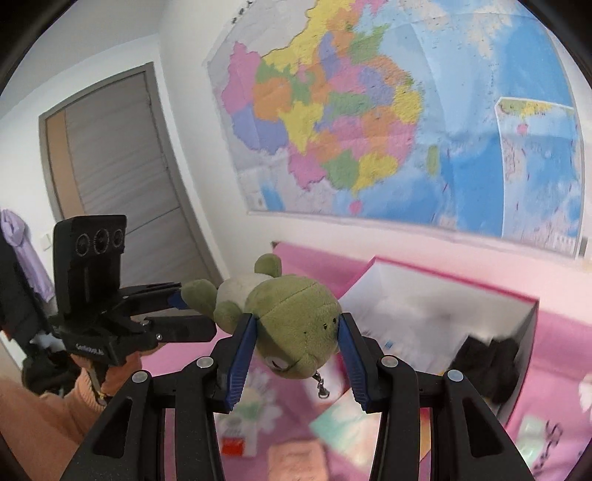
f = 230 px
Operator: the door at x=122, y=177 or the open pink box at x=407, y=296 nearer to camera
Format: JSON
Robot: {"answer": "open pink box"}
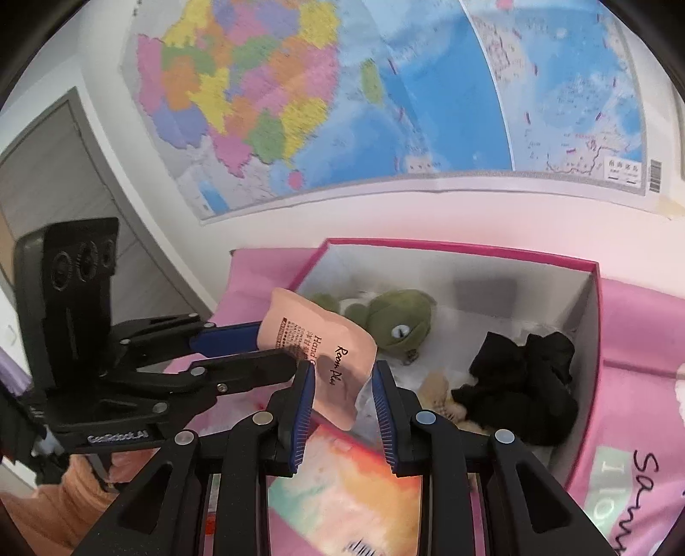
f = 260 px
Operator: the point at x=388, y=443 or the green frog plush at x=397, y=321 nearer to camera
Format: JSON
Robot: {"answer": "point at x=388, y=443"}
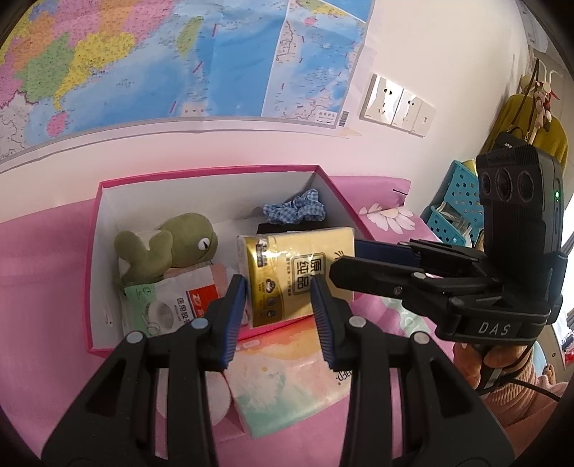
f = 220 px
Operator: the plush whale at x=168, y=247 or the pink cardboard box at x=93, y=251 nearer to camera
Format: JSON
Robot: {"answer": "pink cardboard box"}
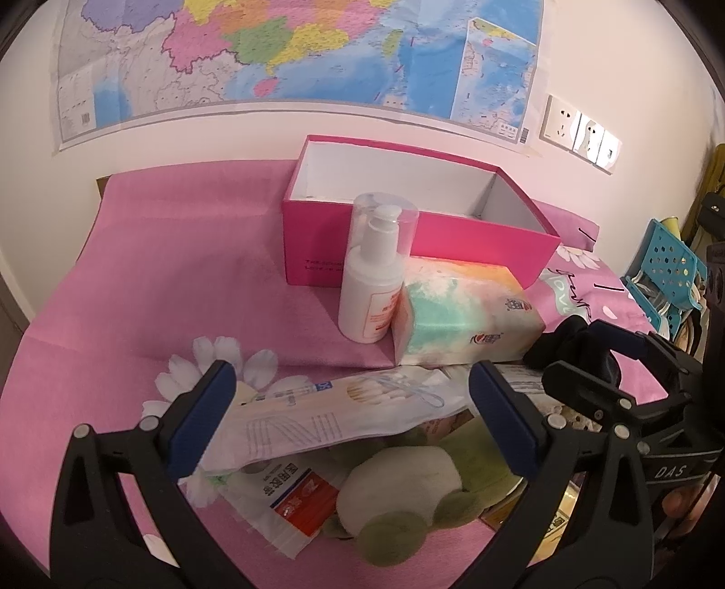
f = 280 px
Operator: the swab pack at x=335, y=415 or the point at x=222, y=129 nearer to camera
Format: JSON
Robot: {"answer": "swab pack at x=335, y=415"}
